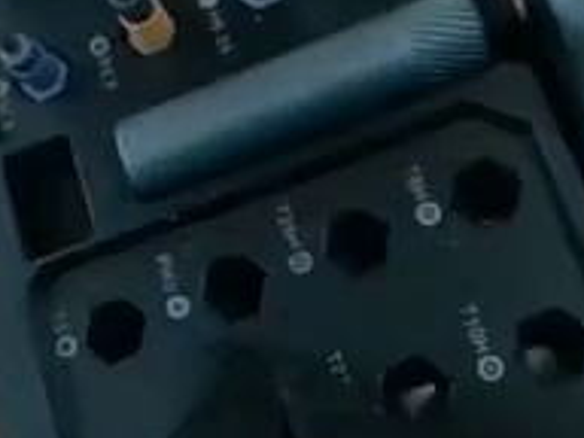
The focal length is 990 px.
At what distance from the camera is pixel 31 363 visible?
11.1cm

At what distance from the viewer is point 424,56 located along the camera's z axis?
0.110 m

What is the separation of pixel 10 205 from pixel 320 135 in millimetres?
38

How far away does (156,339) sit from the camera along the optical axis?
110mm

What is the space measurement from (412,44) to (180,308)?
3.9 cm

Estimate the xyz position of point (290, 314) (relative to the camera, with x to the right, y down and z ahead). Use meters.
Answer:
(0.000, 0.010, 0.108)

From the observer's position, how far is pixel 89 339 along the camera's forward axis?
11.2cm

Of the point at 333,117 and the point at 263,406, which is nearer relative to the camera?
the point at 263,406

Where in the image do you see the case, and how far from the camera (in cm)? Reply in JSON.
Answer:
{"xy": [439, 150], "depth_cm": 11.1}

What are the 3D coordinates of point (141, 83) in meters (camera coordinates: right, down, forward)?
(-0.019, -0.016, 0.120)

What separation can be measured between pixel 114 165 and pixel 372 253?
0.106 ft

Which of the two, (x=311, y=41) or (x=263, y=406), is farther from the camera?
(x=311, y=41)

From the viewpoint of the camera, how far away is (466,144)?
0.362 ft

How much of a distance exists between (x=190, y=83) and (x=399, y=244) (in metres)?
0.032

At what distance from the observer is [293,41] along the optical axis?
4.62 inches

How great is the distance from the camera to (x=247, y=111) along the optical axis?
0.110 m

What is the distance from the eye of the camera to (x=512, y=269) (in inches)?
4.14
